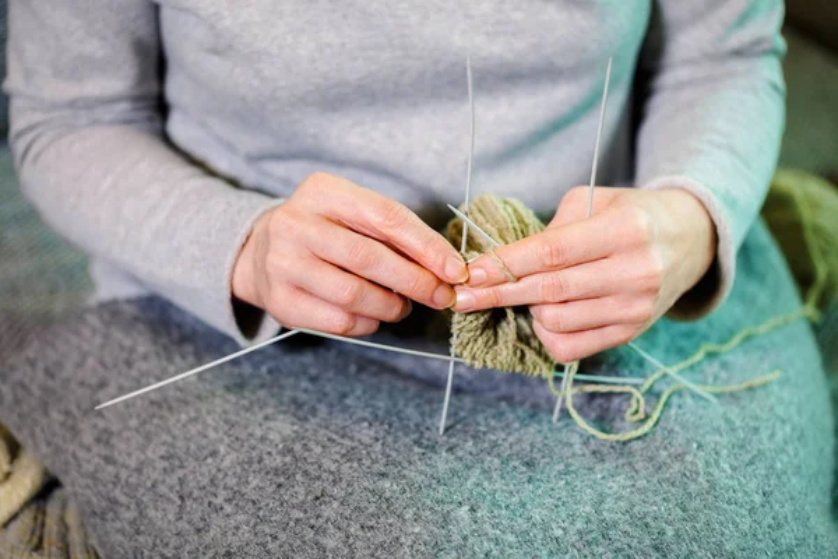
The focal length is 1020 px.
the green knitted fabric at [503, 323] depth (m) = 0.549
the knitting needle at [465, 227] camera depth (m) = 0.529
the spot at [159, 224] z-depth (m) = 0.589
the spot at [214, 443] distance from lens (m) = 0.552
